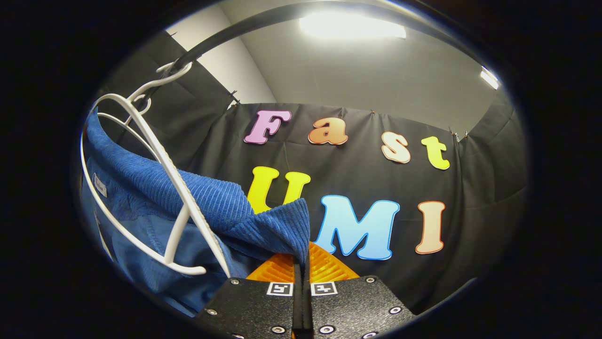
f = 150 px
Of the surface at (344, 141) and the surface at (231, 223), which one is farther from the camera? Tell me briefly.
Farther: the surface at (344, 141)

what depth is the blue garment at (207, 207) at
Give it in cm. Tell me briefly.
Close to 10.6 centimeters.

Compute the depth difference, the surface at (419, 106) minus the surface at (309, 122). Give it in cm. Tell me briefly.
By about 73.6 centimeters.

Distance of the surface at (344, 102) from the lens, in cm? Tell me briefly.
226.7 centimeters.

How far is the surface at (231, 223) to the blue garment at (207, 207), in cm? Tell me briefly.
Best guess: 2.6 centimeters.

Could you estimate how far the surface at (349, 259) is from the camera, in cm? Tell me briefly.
Around 49.6 centimeters.

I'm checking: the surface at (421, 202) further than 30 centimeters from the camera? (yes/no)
yes

